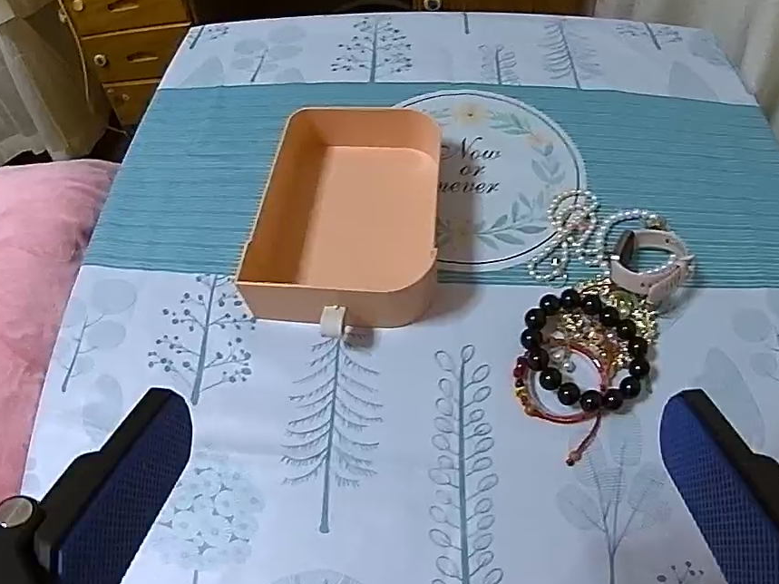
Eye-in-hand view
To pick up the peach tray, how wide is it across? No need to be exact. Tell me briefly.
Close to 137 mm.
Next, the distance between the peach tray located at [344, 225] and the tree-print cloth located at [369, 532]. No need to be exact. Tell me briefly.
roughly 233 mm
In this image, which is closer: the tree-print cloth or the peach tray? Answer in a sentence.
It looks like the tree-print cloth is nearer.
